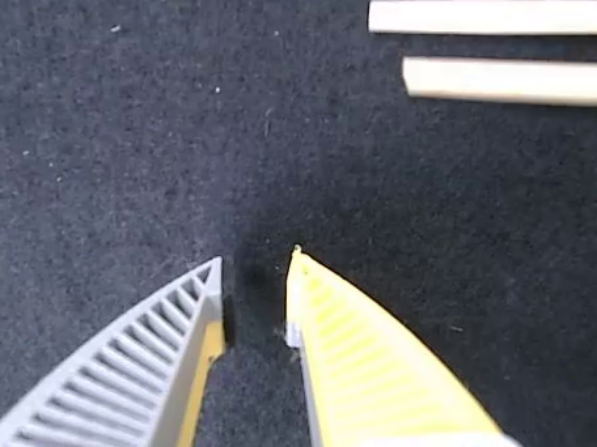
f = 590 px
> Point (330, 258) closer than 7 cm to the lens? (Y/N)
N
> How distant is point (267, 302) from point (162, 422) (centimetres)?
Roughly 4.4 cm.
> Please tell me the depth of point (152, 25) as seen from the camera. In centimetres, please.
It's roughly 11.5 cm from the lens.
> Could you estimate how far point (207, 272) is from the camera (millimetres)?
116 mm or so.
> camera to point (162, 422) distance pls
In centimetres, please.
Point (162, 422) sits about 8.4 cm away.
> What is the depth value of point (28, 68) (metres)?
Roughly 0.119 m from the viewpoint.
